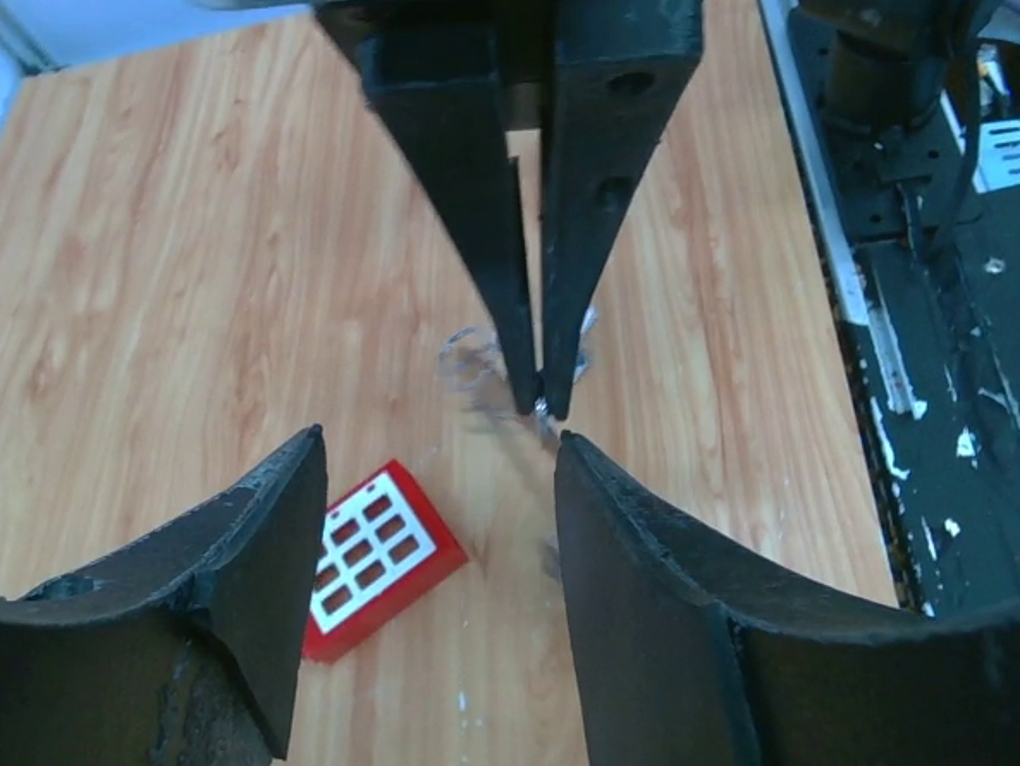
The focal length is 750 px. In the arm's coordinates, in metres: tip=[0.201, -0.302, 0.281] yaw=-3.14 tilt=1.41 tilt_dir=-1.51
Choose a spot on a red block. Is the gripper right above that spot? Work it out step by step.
Red block: at (389, 546)
Going straight down, the gripper lands at: (608, 646)
Gap right in the picture ≈ -0.105 m
Gap up in the picture ≈ 0.048 m
Picture right, in the arm's axes = (cos(yaw), sin(yaw)) = (cos(-3.14), sin(-3.14)) = (-1.000, -0.002)
Picture up, in the arm's axes = (-sin(yaw), cos(yaw)) = (0.002, -1.000)
Move = gap right × picture right + gap up × picture up = -0.105 × (-1.000, -0.002) + 0.048 × (0.002, -1.000) = (0.105, -0.048) m
Target = tip + move = (0.201, -0.302) + (0.105, -0.048) = (0.306, -0.350) m
Distance to move = √(0.105² + (-0.048)²) = 0.115 m
Lined up (within 0.02 m)? 0.115 ≥ 0.02, so no
